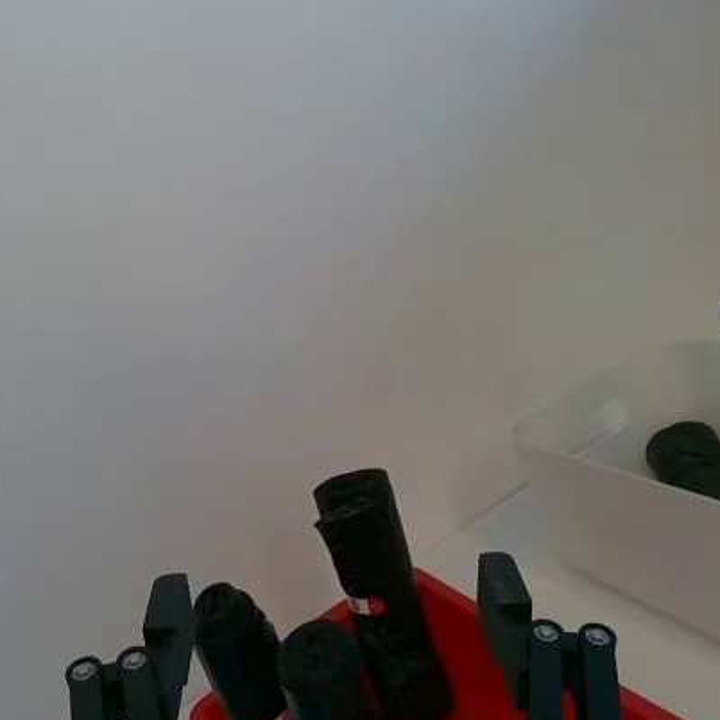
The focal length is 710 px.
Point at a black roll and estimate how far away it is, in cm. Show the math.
Pixel: (360, 525)
Edge pixels: (353, 612), (418, 593)
Apparent span = √((418 - 353)² + (612 - 593)²) = 68 px
Real span ≈ 4.0 cm
Depth = focal length · real span / apparent span = 710 · 4.0 / 68 = 41.8 cm
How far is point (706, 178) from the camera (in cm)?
71.8
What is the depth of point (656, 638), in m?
0.45
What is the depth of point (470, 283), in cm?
60.4
